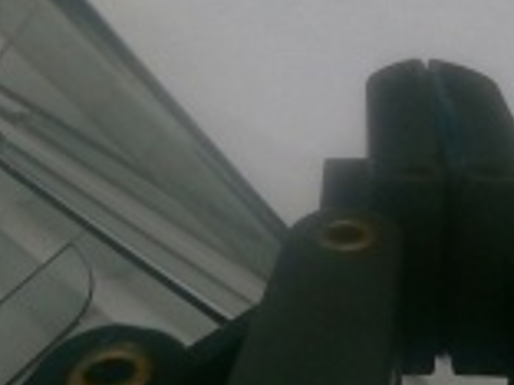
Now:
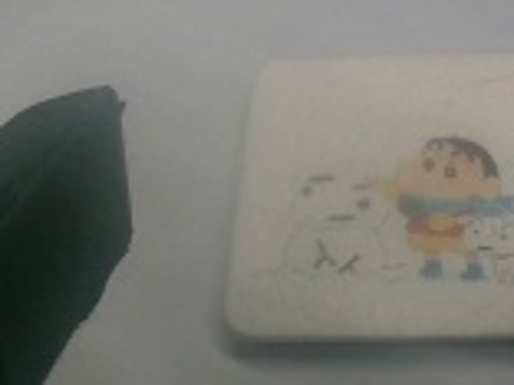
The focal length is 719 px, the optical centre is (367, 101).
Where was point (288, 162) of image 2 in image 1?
out of view
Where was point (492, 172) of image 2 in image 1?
out of view
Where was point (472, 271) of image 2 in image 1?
out of view
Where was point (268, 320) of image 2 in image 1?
out of view
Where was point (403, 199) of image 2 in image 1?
out of view
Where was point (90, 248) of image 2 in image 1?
on the gripper
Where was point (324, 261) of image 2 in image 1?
out of view
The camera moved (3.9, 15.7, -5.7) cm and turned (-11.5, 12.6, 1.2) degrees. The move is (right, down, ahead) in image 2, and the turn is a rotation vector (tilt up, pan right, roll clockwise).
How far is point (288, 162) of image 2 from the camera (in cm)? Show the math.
Same point in image 1: out of view, so can't triangulate
Estimated depth ≈ 13.8 cm
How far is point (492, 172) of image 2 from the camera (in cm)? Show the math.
Same point in image 1: out of view, so can't triangulate
Estimated depth ≈ 13.5 cm
